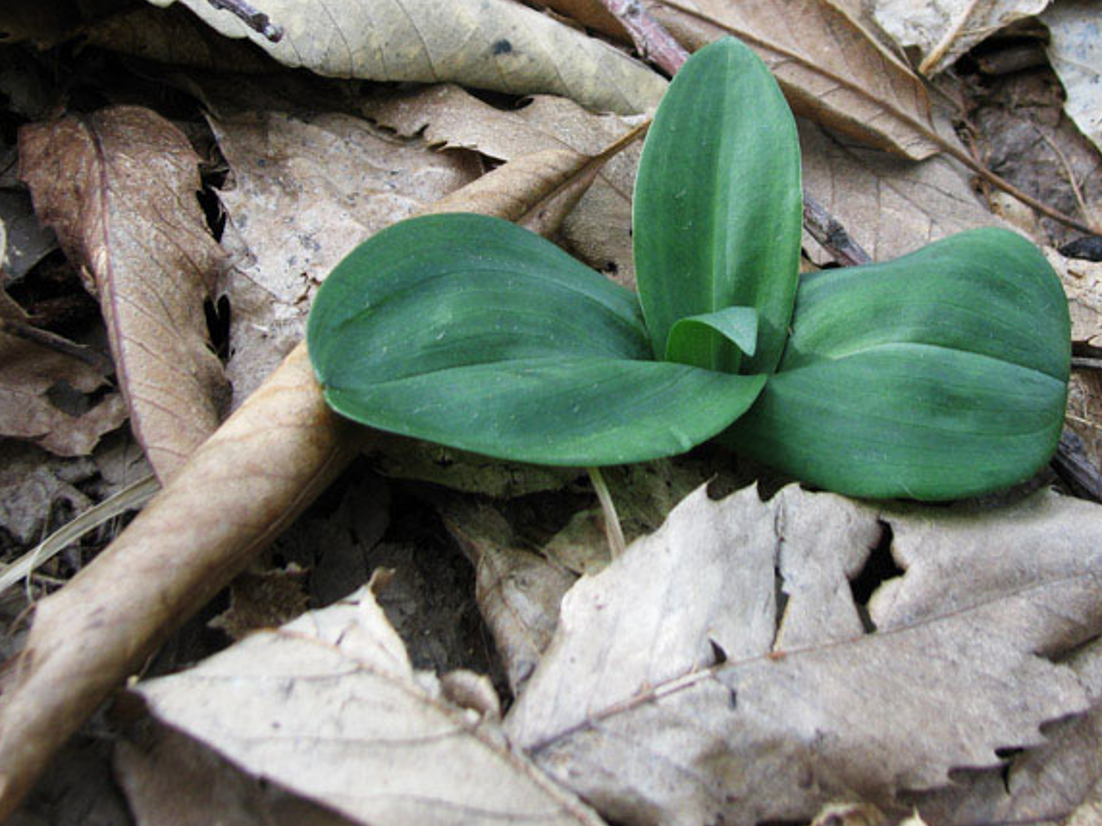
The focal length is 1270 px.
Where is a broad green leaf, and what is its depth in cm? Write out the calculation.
Location: (505, 349)
Opposite edges: (316, 299), (736, 414)
Apparent span = √((736 - 316)² + (414 - 299)²) = 435 px
True span ≈ 6.1 cm
Depth = focal length × true span / apparent span = 1270 × 6.1 / 435 = 17.8 cm
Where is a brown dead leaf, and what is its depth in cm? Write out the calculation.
Location: (139, 264)
Opposite edges: (93, 114), (193, 449)
Apparent span = √((193 - 93)² + (449 - 114)²) = 350 px
True span ≈ 5.6 cm
Depth = focal length × true span / apparent span = 1270 × 5.6 / 350 = 20.3 cm
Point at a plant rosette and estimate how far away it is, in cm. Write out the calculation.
Location: (708, 328)
Opposite edges: (314, 305), (1066, 345)
Apparent span = √((1066 - 314)² + (345 - 305)²) = 753 px
True span ≈ 10.8 cm
Depth = focal length × true span / apparent span = 1270 × 10.8 / 753 = 18.2 cm
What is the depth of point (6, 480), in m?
0.18
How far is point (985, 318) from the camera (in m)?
0.18
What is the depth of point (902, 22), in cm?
27.7
